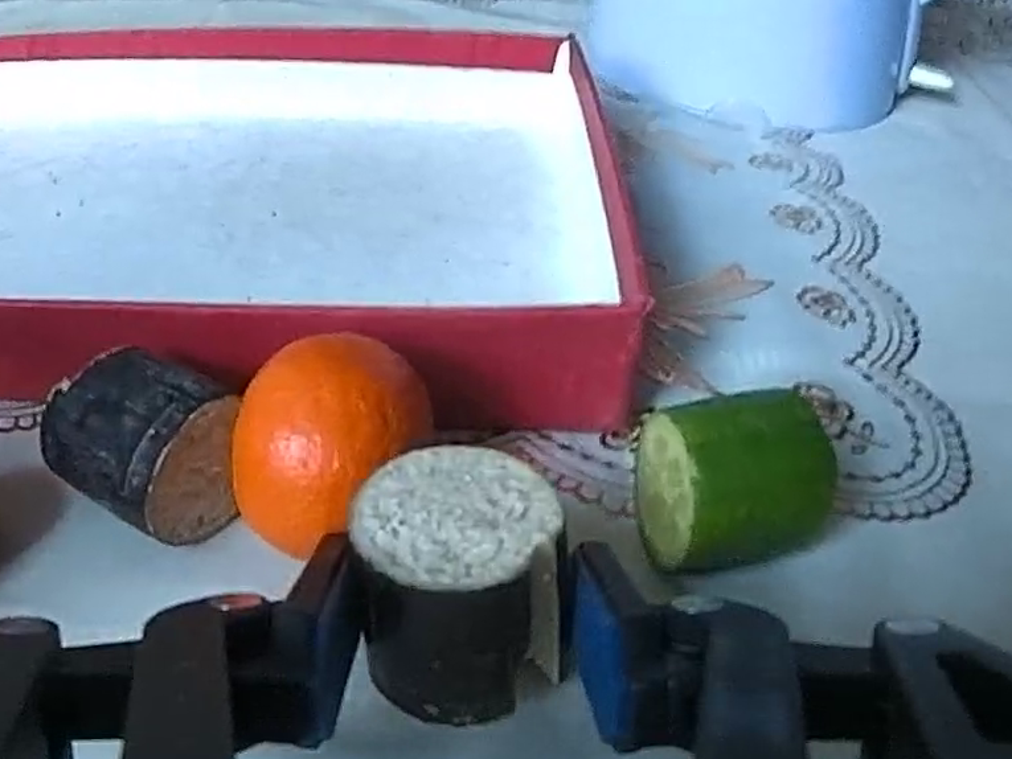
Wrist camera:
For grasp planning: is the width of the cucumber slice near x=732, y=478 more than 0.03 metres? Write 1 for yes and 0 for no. 1
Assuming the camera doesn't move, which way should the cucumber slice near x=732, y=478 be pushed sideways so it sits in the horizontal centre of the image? left
